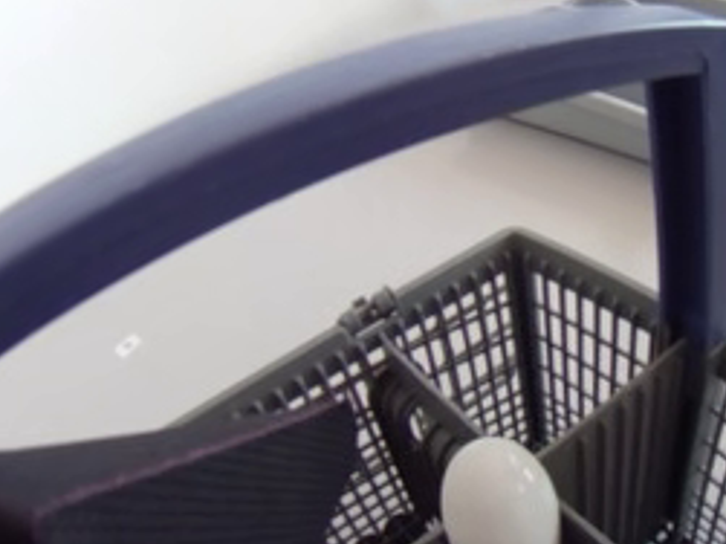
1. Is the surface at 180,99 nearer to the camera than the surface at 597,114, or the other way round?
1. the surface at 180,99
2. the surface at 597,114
2
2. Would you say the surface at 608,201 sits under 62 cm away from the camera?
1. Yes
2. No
1
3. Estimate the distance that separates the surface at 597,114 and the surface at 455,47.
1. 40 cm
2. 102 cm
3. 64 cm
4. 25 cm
1
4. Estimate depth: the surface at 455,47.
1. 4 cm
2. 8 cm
2
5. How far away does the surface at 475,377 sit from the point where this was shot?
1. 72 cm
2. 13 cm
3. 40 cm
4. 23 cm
4
